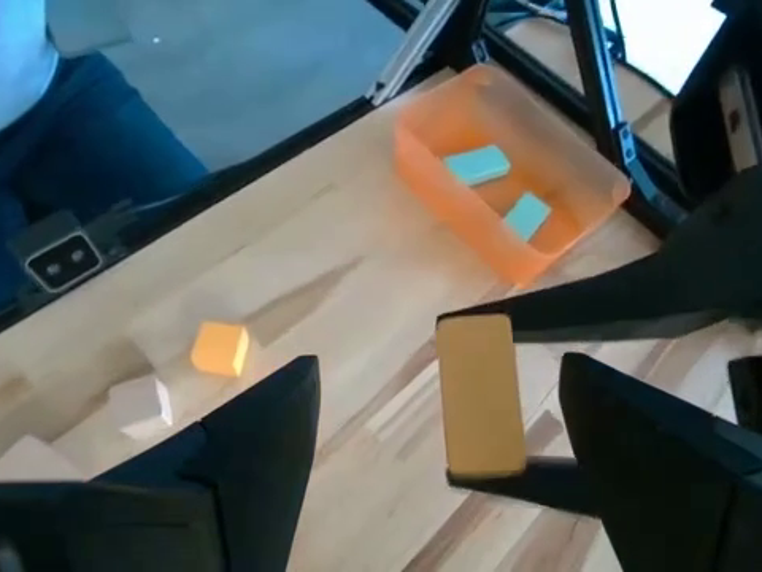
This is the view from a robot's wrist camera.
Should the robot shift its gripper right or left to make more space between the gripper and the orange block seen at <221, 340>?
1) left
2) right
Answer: 2
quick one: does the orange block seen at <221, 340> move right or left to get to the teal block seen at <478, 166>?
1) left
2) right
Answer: 2
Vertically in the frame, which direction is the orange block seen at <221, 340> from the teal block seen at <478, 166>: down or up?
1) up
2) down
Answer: 2
